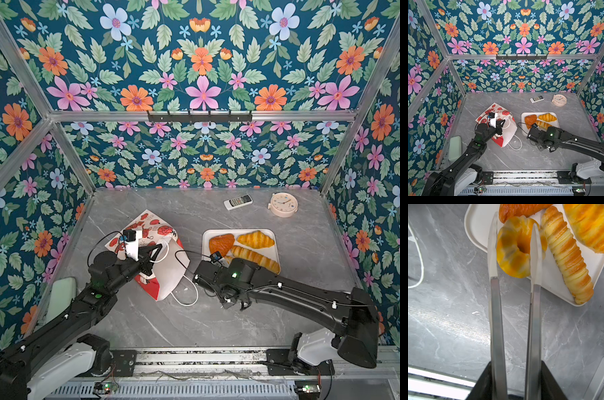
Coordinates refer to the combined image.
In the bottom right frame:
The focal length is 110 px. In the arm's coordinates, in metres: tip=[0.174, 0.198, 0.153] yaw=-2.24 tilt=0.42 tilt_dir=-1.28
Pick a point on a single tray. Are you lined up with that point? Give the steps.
Single tray: at (479, 227)
Spot straight below the gripper: (496, 318)
Gap right in the image ≈ -0.028 m
Gap up in the image ≈ 0.161 m
Image right, in the arm's axes = (cos(yaw), sin(yaw)) = (cos(-2.24), sin(-2.24)) = (-0.620, -0.784)
Image up, in the arm's axes = (-sin(yaw), cos(yaw)) = (0.784, -0.620)
Move = gap right × image right + gap up × image up = -0.028 × (-0.620, -0.784) + 0.161 × (0.784, -0.620) = (0.144, -0.078) m
New position = tip + move = (0.174, 0.198) + (0.144, -0.078) = (0.318, 0.120) m
Distance to move = √(0.144² + (-0.078)²) = 0.164 m
Lined up (within 0.02 m)? 0.164 ≥ 0.02, so no
